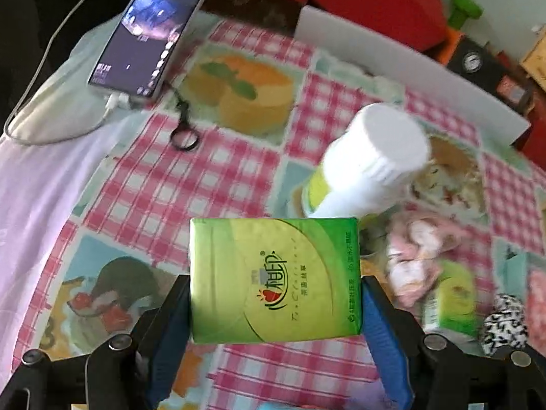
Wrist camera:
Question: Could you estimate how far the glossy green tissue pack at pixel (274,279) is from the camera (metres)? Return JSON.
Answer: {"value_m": 0.104}

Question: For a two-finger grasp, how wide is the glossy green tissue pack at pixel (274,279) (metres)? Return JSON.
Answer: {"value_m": 0.059}

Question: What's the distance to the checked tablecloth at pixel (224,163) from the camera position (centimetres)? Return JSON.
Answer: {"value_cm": 25.2}

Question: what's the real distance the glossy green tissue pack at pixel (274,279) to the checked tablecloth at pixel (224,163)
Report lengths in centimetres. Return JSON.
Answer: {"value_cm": 16.3}

